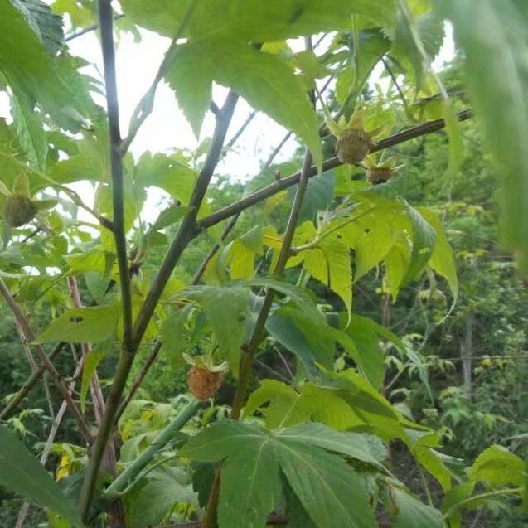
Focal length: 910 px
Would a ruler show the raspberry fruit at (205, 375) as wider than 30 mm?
No.
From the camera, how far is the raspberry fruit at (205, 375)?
398 mm.
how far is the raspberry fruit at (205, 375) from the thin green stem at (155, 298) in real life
108 mm.
